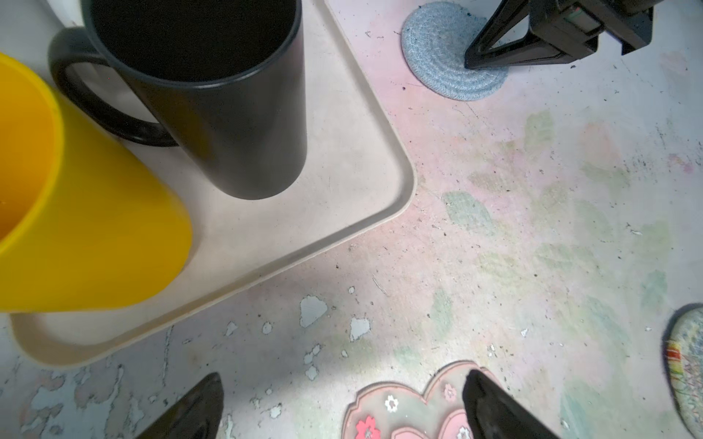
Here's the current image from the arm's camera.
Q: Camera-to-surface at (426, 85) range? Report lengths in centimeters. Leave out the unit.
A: 23.1
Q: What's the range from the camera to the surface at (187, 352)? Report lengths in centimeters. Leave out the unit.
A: 15.9
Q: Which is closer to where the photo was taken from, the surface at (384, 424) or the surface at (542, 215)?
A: surface at (384, 424)
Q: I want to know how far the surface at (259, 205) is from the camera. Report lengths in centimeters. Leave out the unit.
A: 18.3
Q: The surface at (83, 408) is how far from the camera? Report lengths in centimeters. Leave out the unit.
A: 14.6
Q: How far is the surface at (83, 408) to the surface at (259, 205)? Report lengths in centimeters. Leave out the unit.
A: 15.4
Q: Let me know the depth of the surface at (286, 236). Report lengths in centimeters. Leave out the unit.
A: 18.0
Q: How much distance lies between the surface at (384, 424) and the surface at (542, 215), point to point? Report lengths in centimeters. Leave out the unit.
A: 20.5
